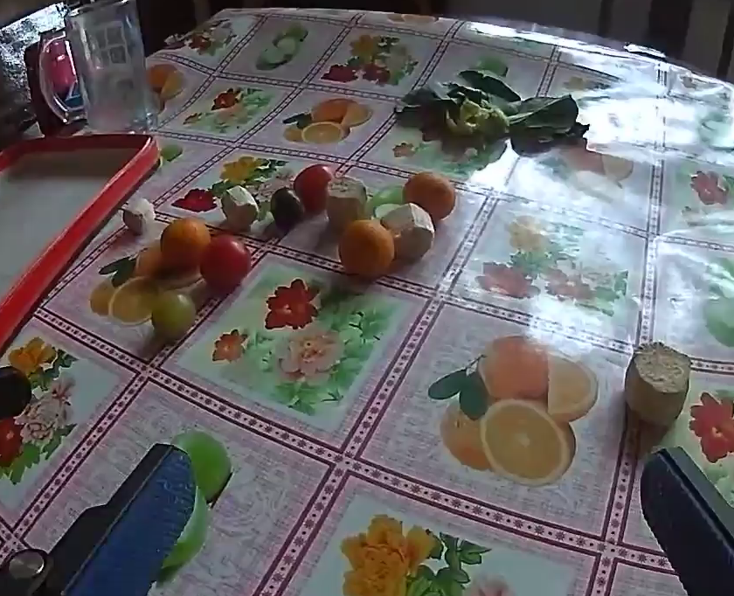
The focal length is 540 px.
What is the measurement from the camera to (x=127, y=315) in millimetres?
316

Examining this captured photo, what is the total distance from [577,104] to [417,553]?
40.6 centimetres

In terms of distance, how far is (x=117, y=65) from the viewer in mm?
471

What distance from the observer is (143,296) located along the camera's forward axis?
1.079 feet

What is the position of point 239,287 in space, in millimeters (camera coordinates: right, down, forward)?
(-80, -6, 331)

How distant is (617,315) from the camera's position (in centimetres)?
29.7

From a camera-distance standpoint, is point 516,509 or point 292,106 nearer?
point 516,509

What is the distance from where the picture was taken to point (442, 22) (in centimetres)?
58.8

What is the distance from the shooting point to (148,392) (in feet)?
0.889

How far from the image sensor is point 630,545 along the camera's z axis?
0.194 meters

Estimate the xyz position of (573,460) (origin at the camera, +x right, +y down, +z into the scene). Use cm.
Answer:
(9.5, 7.6, 23.0)

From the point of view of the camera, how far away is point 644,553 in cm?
19.0

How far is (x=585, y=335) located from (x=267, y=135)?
0.348m

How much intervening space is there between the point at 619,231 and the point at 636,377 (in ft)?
0.519

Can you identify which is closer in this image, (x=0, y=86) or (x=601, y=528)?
(x=601, y=528)

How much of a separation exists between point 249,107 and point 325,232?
0.815ft

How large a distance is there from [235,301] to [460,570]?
0.203 meters

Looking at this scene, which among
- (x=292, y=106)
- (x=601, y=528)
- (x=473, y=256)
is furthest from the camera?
(x=292, y=106)

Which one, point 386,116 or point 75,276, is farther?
point 386,116

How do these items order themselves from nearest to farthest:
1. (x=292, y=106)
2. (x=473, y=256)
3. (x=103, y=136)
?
(x=473, y=256) → (x=103, y=136) → (x=292, y=106)

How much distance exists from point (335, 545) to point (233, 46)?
598 mm

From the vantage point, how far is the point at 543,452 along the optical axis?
0.235 metres

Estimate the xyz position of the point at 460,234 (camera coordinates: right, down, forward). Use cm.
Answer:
(6.4, -4.3, 36.3)
